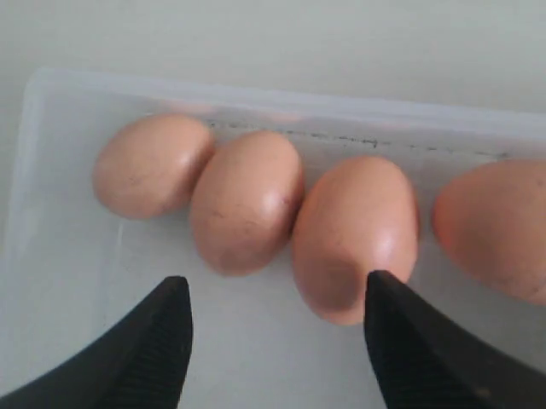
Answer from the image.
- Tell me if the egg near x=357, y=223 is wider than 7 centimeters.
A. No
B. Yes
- A
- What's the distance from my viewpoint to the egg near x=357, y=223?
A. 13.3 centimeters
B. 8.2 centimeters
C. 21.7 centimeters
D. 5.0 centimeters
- A
